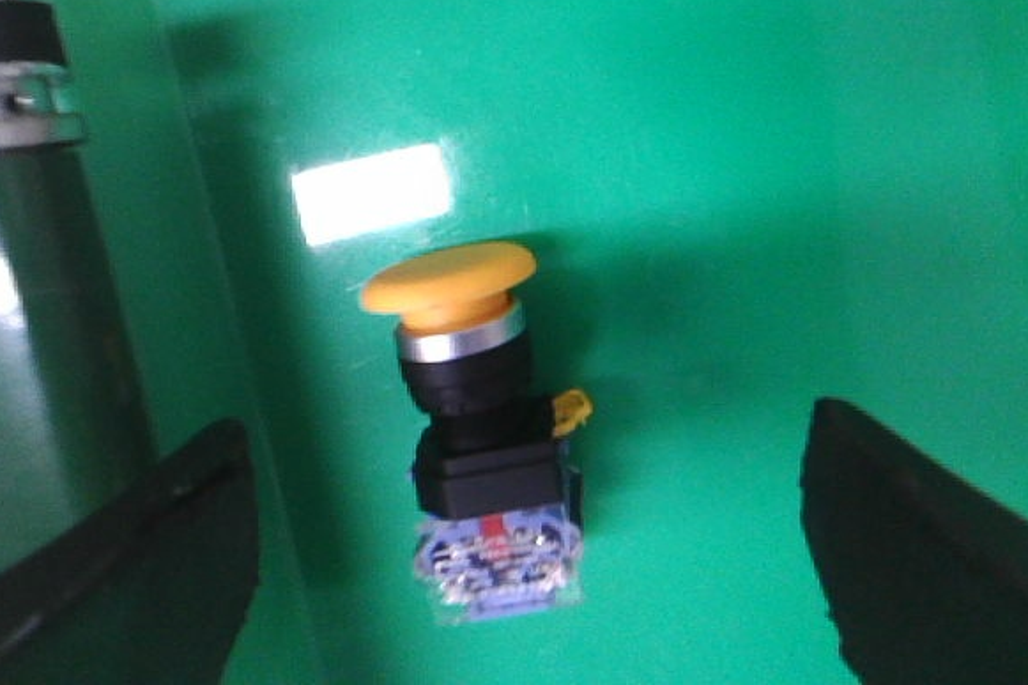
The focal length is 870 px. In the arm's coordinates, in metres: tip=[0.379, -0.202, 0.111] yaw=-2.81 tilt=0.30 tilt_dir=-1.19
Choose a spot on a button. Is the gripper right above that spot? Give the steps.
Button: at (471, 402)
Going straight down, the gripper lands at: (545, 348)
Offset right in the image ≈ -0.016 m
Offset up in the image ≈ -0.006 m
Image right, in the arm's axes = (cos(yaw), sin(yaw)) = (cos(-2.81), sin(-2.81)) = (-0.946, -0.326)
Image up, in the arm's axes = (-sin(yaw), cos(yaw)) = (0.326, -0.946)
Move = offset right × image right + offset up × image up = -0.016 × (-0.946, -0.326) + (-0.006) × (0.326, -0.946) = (0.013, 0.011) m
Target = tip + move = (0.379, -0.202) + (0.013, 0.011) = (0.392, -0.191) m
Distance to move = √(0.013² + 0.011²) = 0.017 m
Lined up (within 0.02 m)? 0.017 < 0.02, so yes
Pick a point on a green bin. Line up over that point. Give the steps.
Green bin: at (705, 101)
Going straight down, the gripper lands at: (545, 348)
Offset right in the image ≈ 0.038 m
Offset up in the image ≈ 0.058 m
Image right, in the arm's axes = (cos(yaw), sin(yaw)) = (cos(-2.81), sin(-2.81)) = (-0.946, -0.326)
Image up, in the arm's axes = (-sin(yaw), cos(yaw)) = (0.326, -0.946)
Move = offset right × image right + offset up × image up = 0.038 × (-0.946, -0.326) + 0.058 × (0.326, -0.946) = (-0.017, -0.067) m
Target = tip + move = (0.379, -0.202) + (-0.017, -0.067) = (0.362, -0.269) m
Distance to move = √((-0.017)² + (-0.067)²) = 0.069 m
Already lined up (within 0.02 m)? 0.069 ≥ 0.02, so no
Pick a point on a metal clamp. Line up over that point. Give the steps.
Metal clamp: at (25, 115)
Going straight down, the gripper lands at: (545, 348)
Offset right in the image ≈ -0.085 m
Offset up in the image ≈ 0.052 m
Image right, in the arm's axes = (cos(yaw), sin(yaw)) = (cos(-2.81), sin(-2.81)) = (-0.946, -0.326)
Image up, in the arm's axes = (-sin(yaw), cos(yaw)) = (0.326, -0.946)
Move = offset right × image right + offset up × image up = -0.085 × (-0.946, -0.326) + 0.052 × (0.326, -0.946) = (0.097, -0.021) m
Target = tip + move = (0.379, -0.202) + (0.097, -0.021) = (0.476, -0.223) m
Distance to move = √(0.097² + (-0.021)²) = 0.099 m
Already lined up (within 0.02 m)? 0.099 ≥ 0.02, so no
